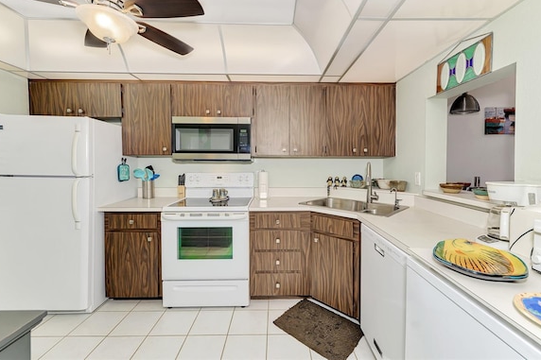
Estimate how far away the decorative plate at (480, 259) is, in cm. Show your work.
Endpoints: (433, 248), (528, 275)
Physical size ~ 39.3 cm
Apparent size = sqrt((528 - 433)**2 + (275 - 248)**2) = 99 px
Focal length ~ 240 px
Depth = focal length * physical size / apparent size = 240 * 39.3 / 99 = 95.3 cm
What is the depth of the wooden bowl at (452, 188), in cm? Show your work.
Endpoints: (439, 185), (462, 187)
Physical size ~ 19.3 cm
Apparent size = sqrt((462 - 439)**2 + (187 - 185)**2) = 23 px
Depth = focal length * physical size / apparent size = 240 * 19.3 / 23 = 201.4 cm
